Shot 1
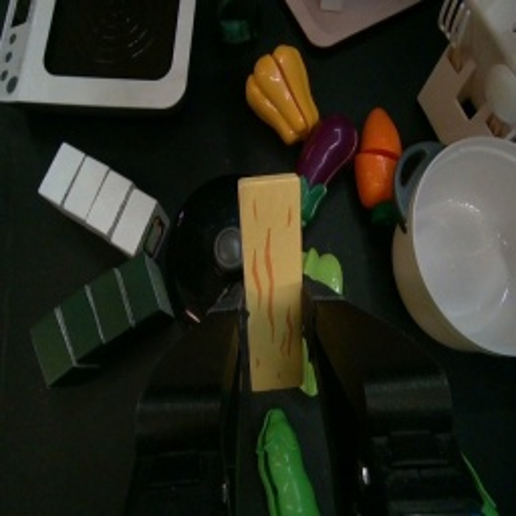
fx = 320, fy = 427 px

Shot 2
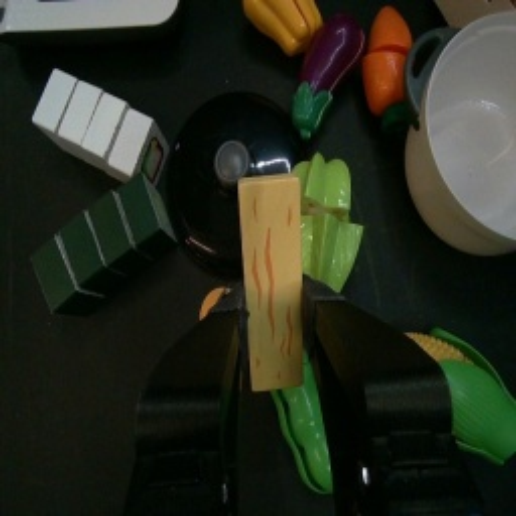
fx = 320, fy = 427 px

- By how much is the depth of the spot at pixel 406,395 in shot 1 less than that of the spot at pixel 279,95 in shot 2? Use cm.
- 19.5 cm
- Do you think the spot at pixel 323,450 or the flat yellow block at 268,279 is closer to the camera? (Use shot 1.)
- The flat yellow block at 268,279
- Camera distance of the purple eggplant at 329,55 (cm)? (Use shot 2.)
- ~23.0 cm
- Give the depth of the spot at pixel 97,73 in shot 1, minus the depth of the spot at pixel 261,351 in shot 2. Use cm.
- 14.3 cm
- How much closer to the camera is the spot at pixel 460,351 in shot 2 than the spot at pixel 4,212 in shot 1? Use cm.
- 7.6 cm
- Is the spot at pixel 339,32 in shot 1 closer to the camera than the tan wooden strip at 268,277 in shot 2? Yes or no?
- No
